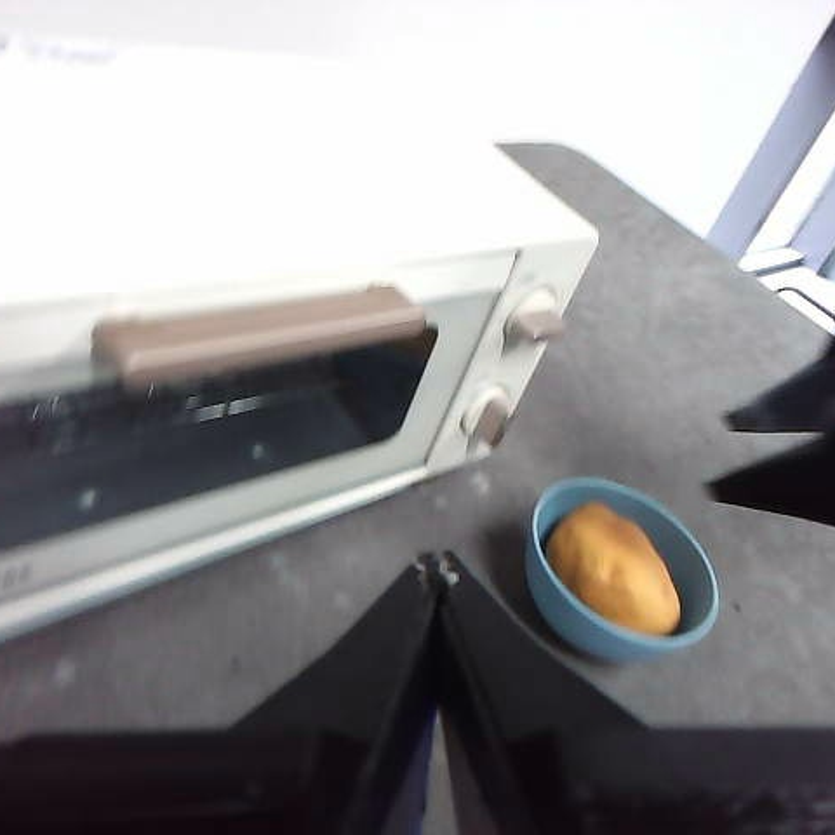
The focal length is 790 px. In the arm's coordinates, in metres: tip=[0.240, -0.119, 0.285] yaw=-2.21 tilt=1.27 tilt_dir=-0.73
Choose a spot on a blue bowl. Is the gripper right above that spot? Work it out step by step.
Blue bowl: pixel (571, 618)
Where the gripper would land: below the picture
Offset right in the picture ≈ 0.152 m
Offset up in the picture ≈ 0.210 m
Picture right, in the arm's axes = (cos(yaw), sin(yaw)) = (cos(-2.21), sin(-2.21)) = (-0.597, -0.803)
Picture up, in the arm's axes = (-sin(yaw), cos(yaw)) = (0.803, -0.597)
Move = offset right * picture right + offset up * picture up = 0.152 * (-0.597, -0.803) + 0.210 * (0.803, -0.597) = (0.078, -0.247) m
New position = tip + move = (0.240, -0.119) + (0.078, -0.247) = (0.318, -0.366) m
Length of the move = sqrt(0.078^2 + (-0.247)^2) = 0.259 m
Lined up (within 0.02 m)? 0.259 >= 0.02, so no
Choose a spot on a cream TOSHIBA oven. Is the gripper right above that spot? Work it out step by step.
Cream TOSHIBA oven: pixel (200, 300)
Where the gripper would land: below the picture
Offset right in the picture ≈ -0.072 m
Offset up in the picture ≈ 0.188 m
Picture right, in the arm's axes = (cos(yaw), sin(yaw)) = (cos(-2.21), sin(-2.21)) = (-0.597, -0.803)
Picture up, in the arm's axes = (-sin(yaw), cos(yaw)) = (0.803, -0.597)
Move = offset right * picture right + offset up * picture up = -0.072 * (-0.597, -0.803) + 0.188 * (0.803, -0.597) = (0.194, -0.054) m
New position = tip + move = (0.240, -0.119) + (0.194, -0.054) = (0.434, -0.173) m
Length of the move = sqrt(0.194^2 + (-0.054)^2) = 0.201 m
Lined up (within 0.02 m)? 0.201 >= 0.02, so no
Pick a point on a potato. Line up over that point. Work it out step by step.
Potato: pixel (602, 555)
Where the gripper would land: below the picture
Offset right in the picture ≈ 0.170 m
Offset up in the picture ≈ 0.244 m
Picture right, in the arm's axes = (cos(yaw), sin(yaw)) = (cos(-2.21), sin(-2.21)) = (-0.597, -0.803)
Picture up, in the arm's axes = (-sin(yaw), cos(yaw)) = (0.803, -0.597)
Move = offset right * picture right + offset up * picture up = 0.170 * (-0.597, -0.803) + 0.244 * (0.803, -0.597) = (0.094, -0.282) m
New position = tip + move = (0.240, -0.119) + (0.094, -0.282) = (0.334, -0.401) m
Length of the move = sqrt(0.094^2 + (-0.282)^2) = 0.297 m
Already lined up (within 0.02 m)? 0.297 >= 0.02, so no
